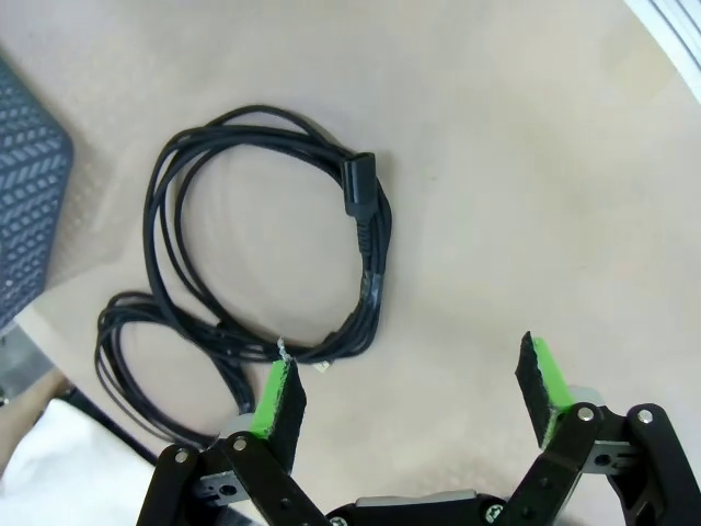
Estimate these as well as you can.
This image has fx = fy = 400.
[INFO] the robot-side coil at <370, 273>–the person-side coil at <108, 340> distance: 267 mm
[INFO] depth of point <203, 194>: 246 mm
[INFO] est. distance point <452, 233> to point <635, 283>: 129 mm
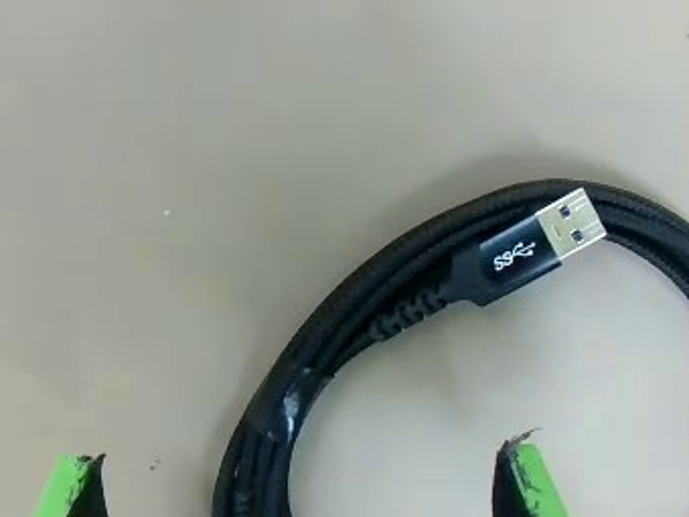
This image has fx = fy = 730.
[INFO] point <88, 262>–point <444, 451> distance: 103 mm
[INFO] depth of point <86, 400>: 177 mm
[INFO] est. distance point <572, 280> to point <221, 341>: 89 mm
